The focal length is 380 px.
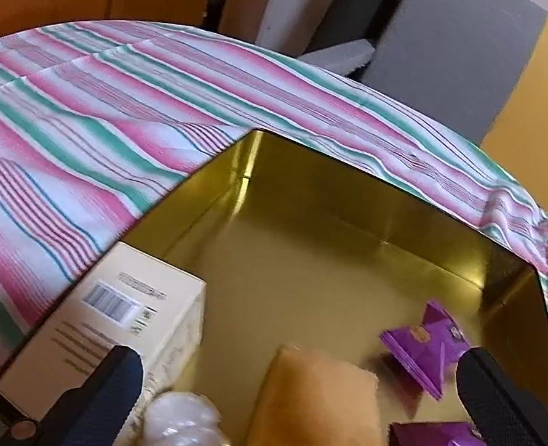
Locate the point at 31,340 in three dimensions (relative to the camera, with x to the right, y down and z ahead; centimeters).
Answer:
(-10.1, 4.7, 12.7)

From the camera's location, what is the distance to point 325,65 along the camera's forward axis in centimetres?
69.7

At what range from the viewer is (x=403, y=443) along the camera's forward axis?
0.175 metres

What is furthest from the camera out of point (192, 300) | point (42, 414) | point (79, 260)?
point (79, 260)

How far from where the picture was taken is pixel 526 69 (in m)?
0.767

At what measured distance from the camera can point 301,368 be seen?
0.173 m

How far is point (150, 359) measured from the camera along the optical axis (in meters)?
0.138

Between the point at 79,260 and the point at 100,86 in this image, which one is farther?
the point at 100,86

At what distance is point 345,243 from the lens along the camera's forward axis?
304mm

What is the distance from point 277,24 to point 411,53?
0.625 metres

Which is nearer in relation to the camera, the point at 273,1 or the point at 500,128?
the point at 500,128

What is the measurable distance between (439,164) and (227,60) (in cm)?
33.3

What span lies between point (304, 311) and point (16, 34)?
0.625 m

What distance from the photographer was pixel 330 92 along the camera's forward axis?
0.510m

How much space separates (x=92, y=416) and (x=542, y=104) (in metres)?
1.083

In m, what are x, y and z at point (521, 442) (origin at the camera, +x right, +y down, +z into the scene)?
(0.055, 0.049, 0.060)

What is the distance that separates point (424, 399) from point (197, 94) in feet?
1.287

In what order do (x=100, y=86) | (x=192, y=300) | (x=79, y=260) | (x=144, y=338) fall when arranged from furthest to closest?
(x=100, y=86)
(x=79, y=260)
(x=192, y=300)
(x=144, y=338)

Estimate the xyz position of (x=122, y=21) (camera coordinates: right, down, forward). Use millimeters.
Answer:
(-280, -367, 581)

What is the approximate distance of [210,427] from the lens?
140 mm

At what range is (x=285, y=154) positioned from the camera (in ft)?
1.017

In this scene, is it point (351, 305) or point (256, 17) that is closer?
point (351, 305)

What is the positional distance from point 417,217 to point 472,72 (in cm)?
77.6
